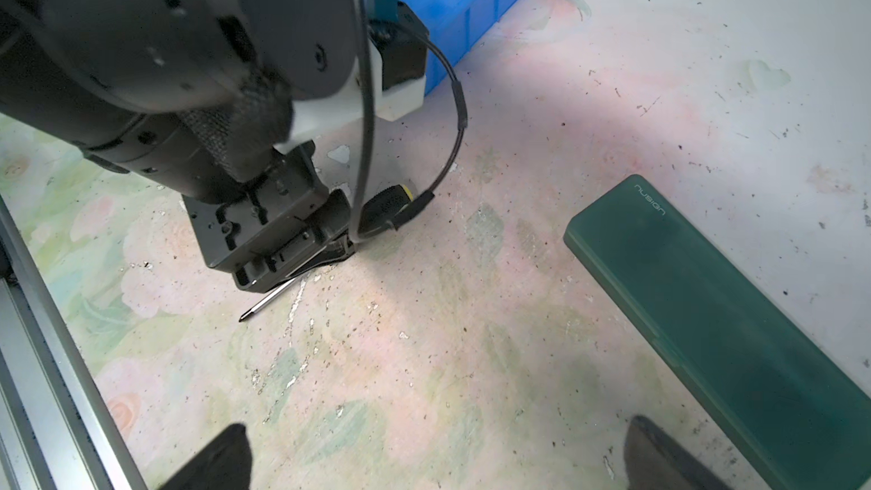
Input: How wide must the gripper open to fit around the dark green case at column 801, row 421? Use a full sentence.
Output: The dark green case at column 801, row 421 has a width of 7.3cm.
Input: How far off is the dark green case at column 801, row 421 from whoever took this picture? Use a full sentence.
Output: Measured from the camera, the dark green case at column 801, row 421 is 21.6cm away.
